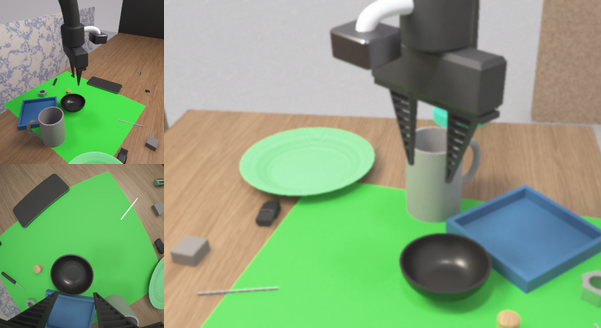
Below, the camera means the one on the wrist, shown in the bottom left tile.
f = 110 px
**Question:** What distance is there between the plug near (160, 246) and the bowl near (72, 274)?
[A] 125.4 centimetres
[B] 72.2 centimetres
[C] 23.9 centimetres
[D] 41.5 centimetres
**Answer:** [C]

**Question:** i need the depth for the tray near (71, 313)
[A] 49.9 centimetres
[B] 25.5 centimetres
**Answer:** [B]

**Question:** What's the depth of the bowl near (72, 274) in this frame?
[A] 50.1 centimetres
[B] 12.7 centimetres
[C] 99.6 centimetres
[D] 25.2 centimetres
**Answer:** [D]

